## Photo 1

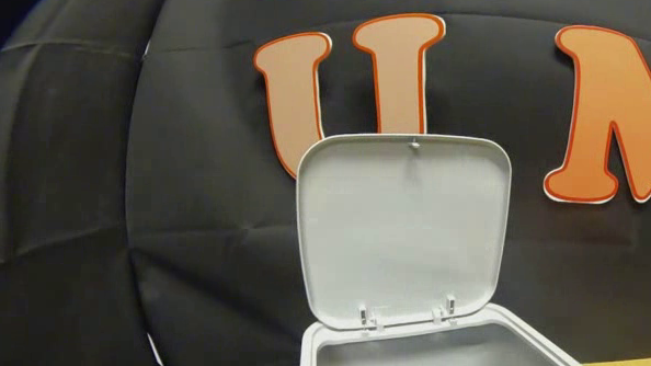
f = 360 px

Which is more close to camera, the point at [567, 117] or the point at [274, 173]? the point at [567, 117]
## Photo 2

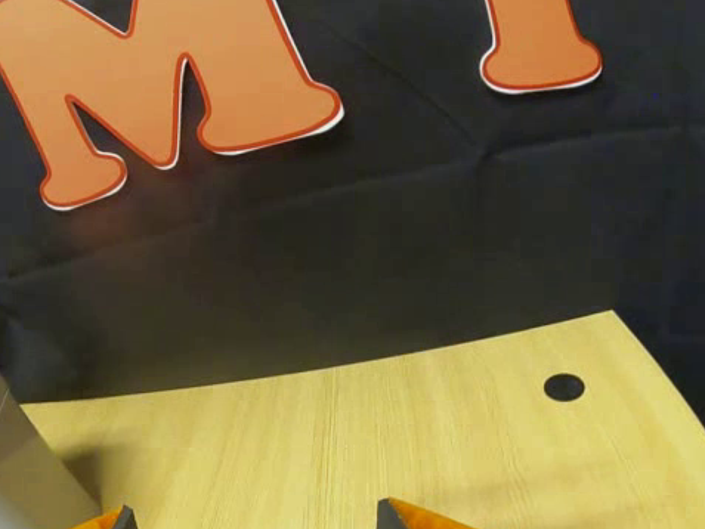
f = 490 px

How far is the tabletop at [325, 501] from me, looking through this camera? 56.8 centimeters
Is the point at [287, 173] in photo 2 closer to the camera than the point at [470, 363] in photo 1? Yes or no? no
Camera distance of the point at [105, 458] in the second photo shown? 68.9 centimeters
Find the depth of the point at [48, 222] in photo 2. 60.6 centimeters
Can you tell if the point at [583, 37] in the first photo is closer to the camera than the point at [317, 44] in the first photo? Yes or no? yes
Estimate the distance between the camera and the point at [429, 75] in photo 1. 47.7 centimeters
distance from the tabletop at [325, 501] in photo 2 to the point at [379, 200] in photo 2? 46.8 centimeters
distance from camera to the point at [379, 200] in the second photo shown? 66.3 centimeters
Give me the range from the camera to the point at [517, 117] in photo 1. 44.2 centimeters
